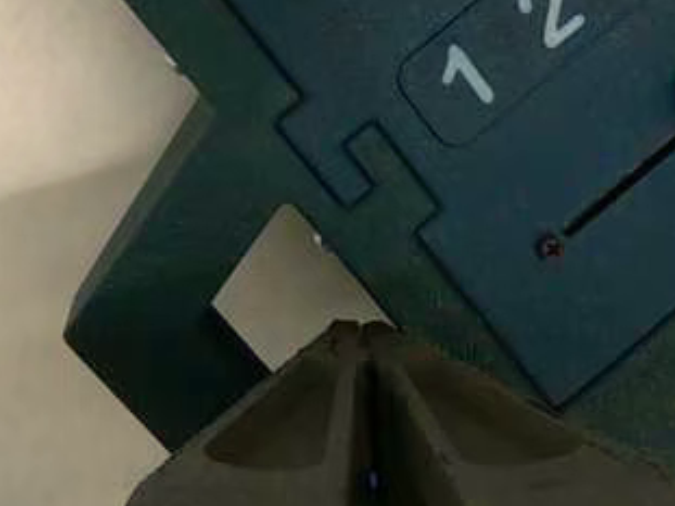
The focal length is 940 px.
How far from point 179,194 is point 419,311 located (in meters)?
0.037

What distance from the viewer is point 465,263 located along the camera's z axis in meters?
0.131

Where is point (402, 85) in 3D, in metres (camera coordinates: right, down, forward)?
(0.008, -0.022, 0.123)

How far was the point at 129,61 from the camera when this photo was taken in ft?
0.651

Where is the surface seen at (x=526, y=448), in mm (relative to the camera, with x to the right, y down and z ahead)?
(18, 19, 93)

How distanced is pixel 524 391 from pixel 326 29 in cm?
5.9

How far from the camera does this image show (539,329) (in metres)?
0.136

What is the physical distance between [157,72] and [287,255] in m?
0.049

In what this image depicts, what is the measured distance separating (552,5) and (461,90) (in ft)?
0.054

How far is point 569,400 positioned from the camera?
14.0 centimetres

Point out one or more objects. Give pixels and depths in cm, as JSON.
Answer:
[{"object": "dark end handle", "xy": [148, 294], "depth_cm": 12.8}]

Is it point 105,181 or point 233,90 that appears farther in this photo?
point 105,181

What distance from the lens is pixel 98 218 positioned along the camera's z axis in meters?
0.206

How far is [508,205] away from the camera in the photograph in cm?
13.0

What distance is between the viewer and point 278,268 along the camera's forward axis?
0.694 feet

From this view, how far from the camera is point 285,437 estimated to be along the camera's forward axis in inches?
3.77

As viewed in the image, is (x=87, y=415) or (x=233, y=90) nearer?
(x=233, y=90)

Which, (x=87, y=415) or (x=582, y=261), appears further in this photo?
(x=87, y=415)
